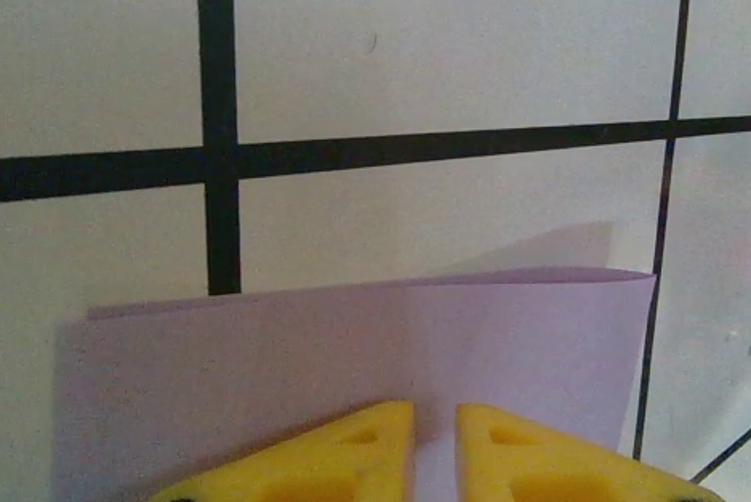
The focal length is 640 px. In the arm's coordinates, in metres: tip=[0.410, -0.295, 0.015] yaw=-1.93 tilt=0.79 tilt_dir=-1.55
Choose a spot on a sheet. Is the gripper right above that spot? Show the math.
Sheet: at (348, 334)
Where the gripper would land: (413, 421)
Gap right in the image ~ -0.012 m
Gap up in the image ~ 0.018 m
Image right, in the arm's axes = (cos(yaw), sin(yaw)) = (cos(-1.93), sin(-1.93)) = (-0.352, -0.936)
Image up, in the arm's axes = (-sin(yaw), cos(yaw)) = (0.936, -0.352)
Move = gap right * image right + gap up * image up = -0.012 * (-0.352, -0.936) + 0.018 * (0.936, -0.352) = (0.021, 0.005) m
Goal = tip + move = (0.410, -0.295) + (0.021, 0.005) = (0.431, -0.290) m
Distance to move = sqrt(0.021**2 + 0.005**2) = 0.022 m
Lined up (within 0.02 m)? 0.022 >= 0.02, so no
